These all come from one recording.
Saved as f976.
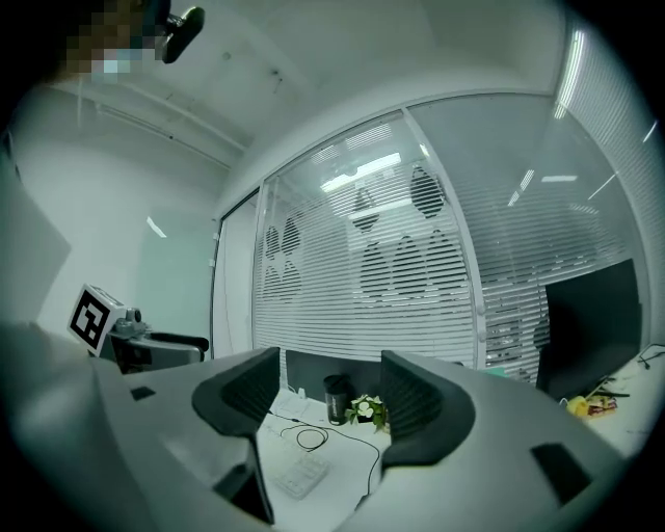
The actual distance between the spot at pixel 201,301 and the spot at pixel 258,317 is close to 98 centimetres.
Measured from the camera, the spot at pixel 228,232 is 178 centimetres away.
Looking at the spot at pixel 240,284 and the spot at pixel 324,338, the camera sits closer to the spot at pixel 324,338.
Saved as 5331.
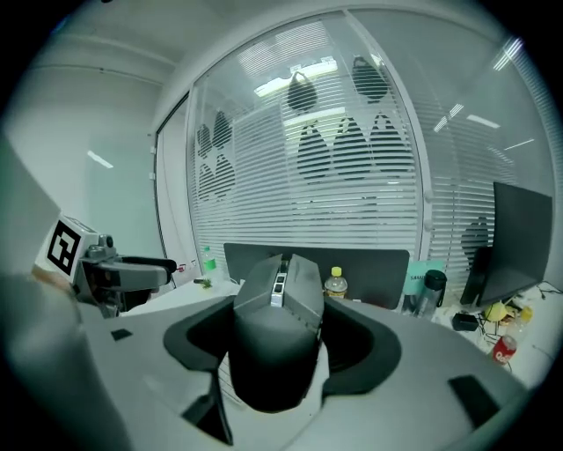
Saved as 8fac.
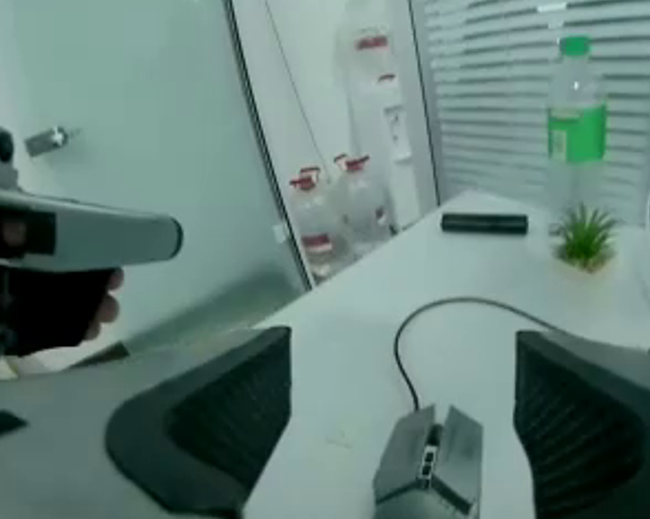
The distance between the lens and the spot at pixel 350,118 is 164 centimetres.
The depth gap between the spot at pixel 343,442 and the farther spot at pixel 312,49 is 116 centimetres.
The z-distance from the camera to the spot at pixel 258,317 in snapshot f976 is 101 centimetres.
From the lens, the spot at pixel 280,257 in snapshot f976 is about 102 centimetres away.
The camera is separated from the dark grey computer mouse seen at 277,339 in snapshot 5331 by 8 centimetres.
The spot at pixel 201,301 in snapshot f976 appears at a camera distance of 139 centimetres.
